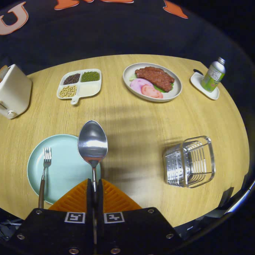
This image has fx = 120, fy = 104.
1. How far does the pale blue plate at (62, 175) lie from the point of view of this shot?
25.1 cm
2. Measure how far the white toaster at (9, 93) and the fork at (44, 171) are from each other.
31.5 cm
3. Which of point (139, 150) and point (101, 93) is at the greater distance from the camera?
Point (101, 93)
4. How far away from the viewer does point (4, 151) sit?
25.8 cm
